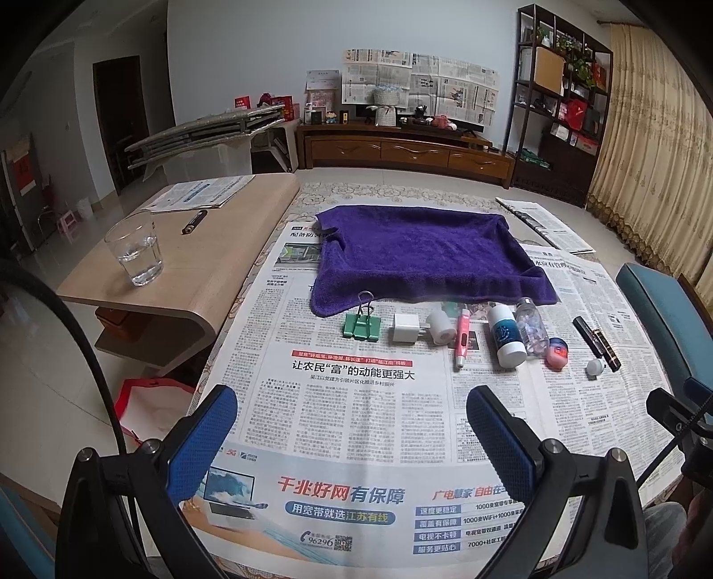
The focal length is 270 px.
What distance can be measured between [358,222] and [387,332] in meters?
0.247

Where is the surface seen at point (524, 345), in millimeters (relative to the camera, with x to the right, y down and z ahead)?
(218, 46, 298)

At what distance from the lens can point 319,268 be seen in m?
0.414

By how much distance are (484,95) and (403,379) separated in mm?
2472

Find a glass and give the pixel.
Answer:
(135, 249)

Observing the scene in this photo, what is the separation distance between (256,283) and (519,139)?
2836 millimetres

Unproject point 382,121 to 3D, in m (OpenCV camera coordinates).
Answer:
(0.233, -1.479, 1.772)

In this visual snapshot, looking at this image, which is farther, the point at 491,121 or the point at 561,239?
the point at 491,121

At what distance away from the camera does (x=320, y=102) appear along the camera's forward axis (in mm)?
1938

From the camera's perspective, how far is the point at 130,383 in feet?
1.422

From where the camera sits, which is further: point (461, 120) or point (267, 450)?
point (461, 120)

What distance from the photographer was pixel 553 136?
169.2 centimetres

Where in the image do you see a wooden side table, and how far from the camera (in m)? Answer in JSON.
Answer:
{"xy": [214, 232], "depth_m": 0.416}

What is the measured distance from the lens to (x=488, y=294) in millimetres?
361

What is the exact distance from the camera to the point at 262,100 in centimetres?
182.6

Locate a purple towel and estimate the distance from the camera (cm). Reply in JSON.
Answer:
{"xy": [427, 254], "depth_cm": 43.8}

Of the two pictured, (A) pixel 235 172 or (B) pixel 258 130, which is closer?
(B) pixel 258 130

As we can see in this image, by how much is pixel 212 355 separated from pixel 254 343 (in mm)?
56

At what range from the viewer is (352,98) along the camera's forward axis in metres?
1.721

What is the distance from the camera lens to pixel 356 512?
18.7 cm
